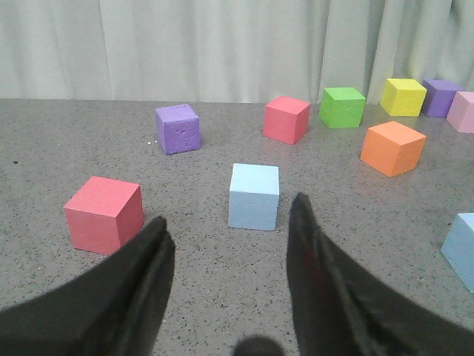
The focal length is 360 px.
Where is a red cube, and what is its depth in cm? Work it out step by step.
Location: (104, 213)
Endpoints: (97, 252), (110, 180)
Size in pixels = sqrt((110 - 97)^2 + (252 - 180)^2) = 73 px
Physical size ≈ 8.2 cm
Depth = focal length * physical size / size in pixels = 360 * 8.2 / 73 = 40.4 cm
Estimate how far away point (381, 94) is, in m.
0.787
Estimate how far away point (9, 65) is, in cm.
74.1
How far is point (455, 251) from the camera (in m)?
0.411
